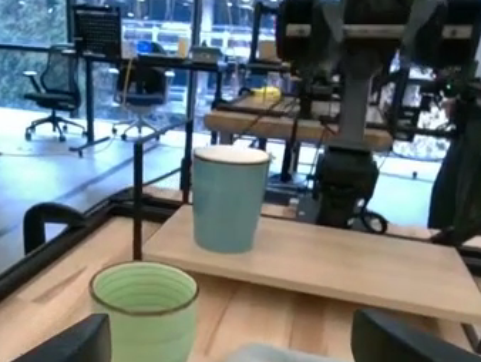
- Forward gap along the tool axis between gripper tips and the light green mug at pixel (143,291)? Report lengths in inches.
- 11 inches
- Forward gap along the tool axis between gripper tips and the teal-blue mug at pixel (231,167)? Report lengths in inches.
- 17 inches
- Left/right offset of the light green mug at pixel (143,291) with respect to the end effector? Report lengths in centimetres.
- Left 5 centimetres
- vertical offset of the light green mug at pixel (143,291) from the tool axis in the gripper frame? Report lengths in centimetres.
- Down 12 centimetres
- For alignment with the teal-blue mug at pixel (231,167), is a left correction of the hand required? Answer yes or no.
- No
